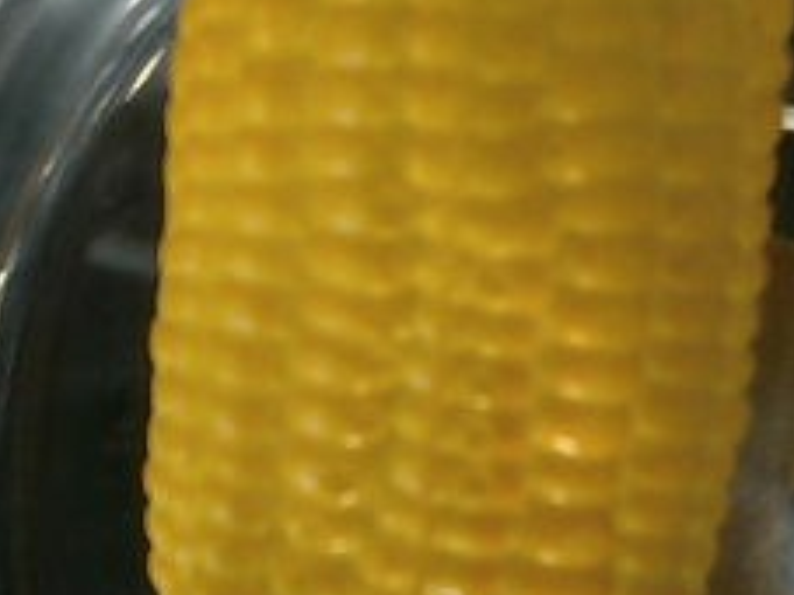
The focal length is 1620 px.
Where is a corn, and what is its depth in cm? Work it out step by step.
Location: (477, 78)
Opposite edges: (154, 373), (743, 423)
Size in pixels = √((743 − 154)² + (423 − 373)²) = 591 px
Physical size ≈ 5.2 cm
Distance = focal length × physical size ÷ size in pixels = 1620 × 5.2 ÷ 591 = 14.3 cm
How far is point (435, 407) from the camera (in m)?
0.134
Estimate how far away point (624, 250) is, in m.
0.133
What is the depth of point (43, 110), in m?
0.252
